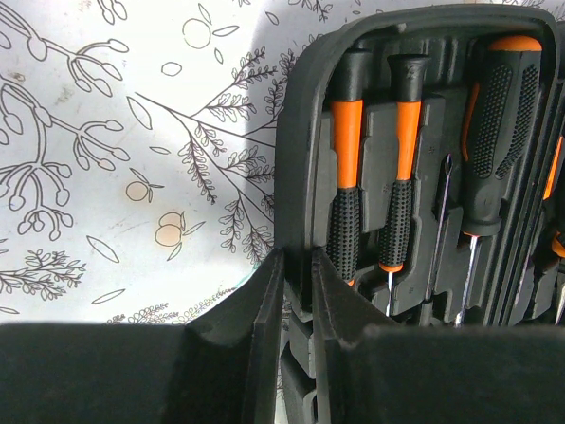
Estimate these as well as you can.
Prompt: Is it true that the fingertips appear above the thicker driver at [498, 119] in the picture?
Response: no

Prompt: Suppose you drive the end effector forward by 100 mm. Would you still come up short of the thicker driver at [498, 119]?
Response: no

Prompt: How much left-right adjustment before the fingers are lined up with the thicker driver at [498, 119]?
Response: 91 mm to the right

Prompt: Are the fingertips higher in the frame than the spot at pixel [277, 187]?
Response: no

